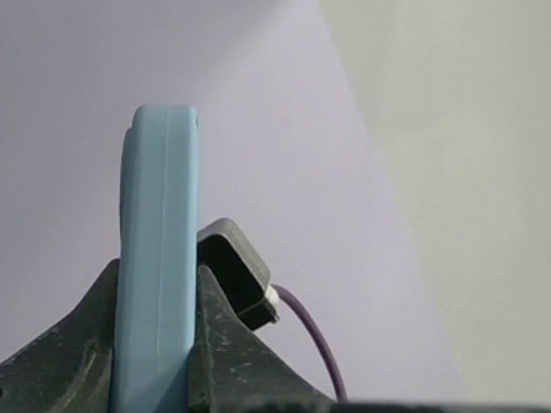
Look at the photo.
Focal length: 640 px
[INFO] viewer distance to the spot at column 129, row 287: 9.5 centimetres
[INFO] depth reading for the spot at column 101, row 36: 90.4 centimetres
[INFO] dist the spot at column 523, row 2 to the spot at column 27, row 71: 87.4 centimetres
[INFO] estimated depth of the spot at column 523, row 2: 119.8 centimetres
